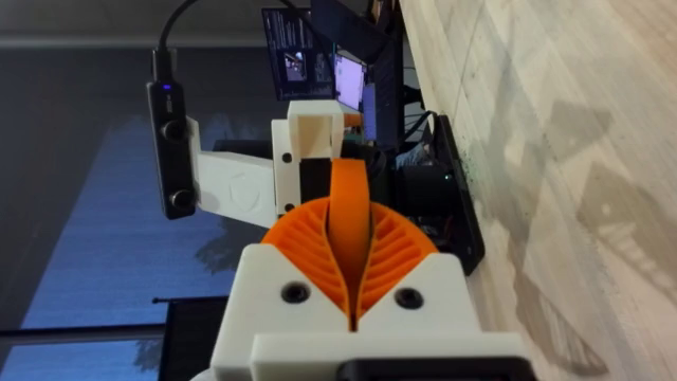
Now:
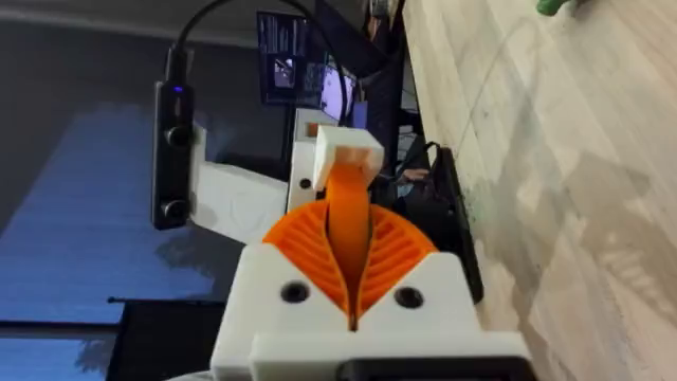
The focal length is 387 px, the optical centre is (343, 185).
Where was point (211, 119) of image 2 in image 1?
[232, 120]
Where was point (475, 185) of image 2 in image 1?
[470, 147]
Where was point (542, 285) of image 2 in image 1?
[531, 233]
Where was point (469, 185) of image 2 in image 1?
[465, 148]
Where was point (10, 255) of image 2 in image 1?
[61, 267]
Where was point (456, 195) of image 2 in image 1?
[454, 159]
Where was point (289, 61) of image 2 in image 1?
[298, 55]
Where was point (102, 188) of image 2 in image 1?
[136, 198]
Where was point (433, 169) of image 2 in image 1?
[432, 138]
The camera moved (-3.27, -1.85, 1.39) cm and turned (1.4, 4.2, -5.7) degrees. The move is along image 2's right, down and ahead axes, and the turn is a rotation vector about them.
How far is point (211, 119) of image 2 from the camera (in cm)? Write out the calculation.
In image 1: (232, 120)
Lens distortion: small
With the camera's turn undone = (232, 120) rotated by (-1.4, -4.2, 5.7) degrees = (208, 116)
Disparity in x = 208 − 211 = -3 px, too small to triangulate
Depth by eye ≈ 243.9 cm
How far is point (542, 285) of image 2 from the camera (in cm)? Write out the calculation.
In image 1: (531, 233)
Lens distortion: small
With the camera's turn undone = (531, 233) rotated by (-1.4, -4.2, 5.7) degrees = (492, 258)
Disparity in x = 492 − 542 = -50 px
Pixels from centre = 492 − 343 = 149 px
Depth = (focal length × move right − pixels from centre × move ahead) ÷ disparity = (387 × (-3.27) − 149 × 1.39) ÷ (-50) = (-1265.49 − 207.11) ÷ (-50) = -1472.6 ÷ (-50) = 29.5 cm
